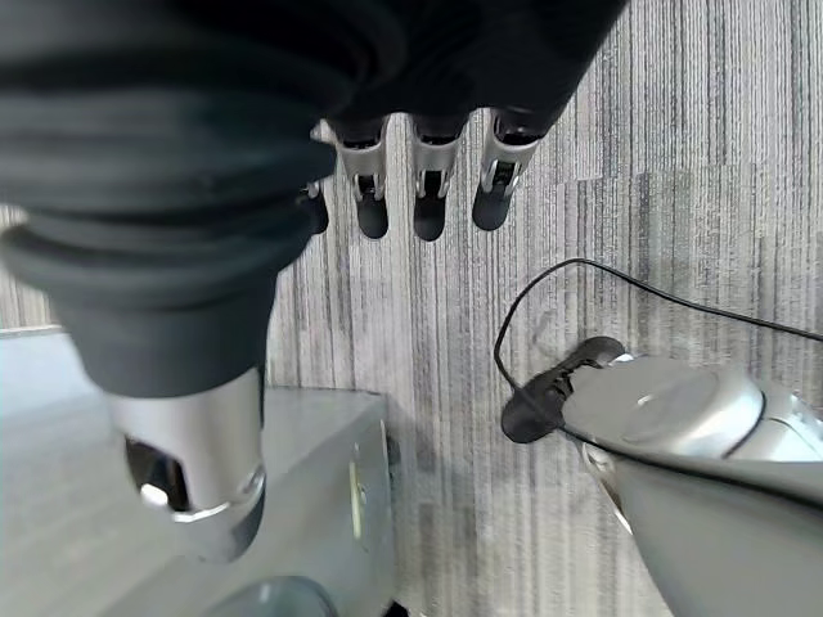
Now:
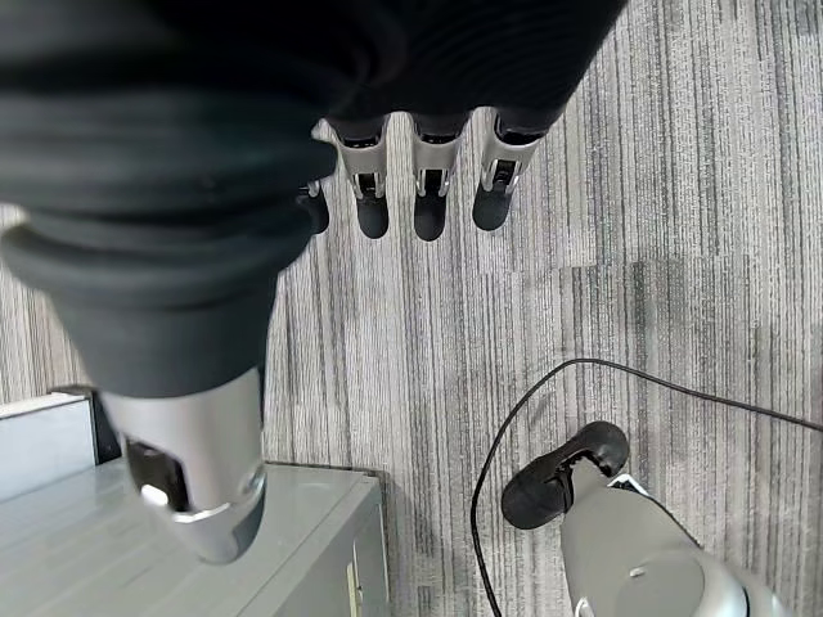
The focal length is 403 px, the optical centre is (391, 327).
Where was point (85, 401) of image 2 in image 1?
hidden
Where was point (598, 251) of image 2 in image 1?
[605, 163]
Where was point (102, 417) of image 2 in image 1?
hidden
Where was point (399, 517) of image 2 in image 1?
[400, 436]
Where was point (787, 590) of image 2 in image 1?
hidden
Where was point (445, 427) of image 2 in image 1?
[447, 347]
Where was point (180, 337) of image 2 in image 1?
on the gripper
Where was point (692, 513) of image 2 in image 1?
hidden
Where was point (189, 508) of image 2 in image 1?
on the gripper
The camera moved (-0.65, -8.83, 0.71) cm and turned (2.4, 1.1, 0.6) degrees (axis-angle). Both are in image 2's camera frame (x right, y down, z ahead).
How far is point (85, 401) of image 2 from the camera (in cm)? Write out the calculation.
In image 1: hidden, so can't triangulate
Depth: about 64.7 cm
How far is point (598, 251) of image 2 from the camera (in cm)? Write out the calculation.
In image 1: (605, 163)
Lens distortion: small
Without the rotation = (605, 163) rotated by (-2.4, -1.1, -0.6) degrees = (590, 182)
Shift in y = 182 - 251 = -69 px
Pixels from centre = 182 - 327 = -145 px
Depth = (focal length * move down - pixels from centre * move ahead) / shift = (403 * (-8.83) - (-145) * 0.71) / (-69) = (-3558.49 - (-102.95)) / (-69) = -3455.54 / (-69) = 50.1 cm
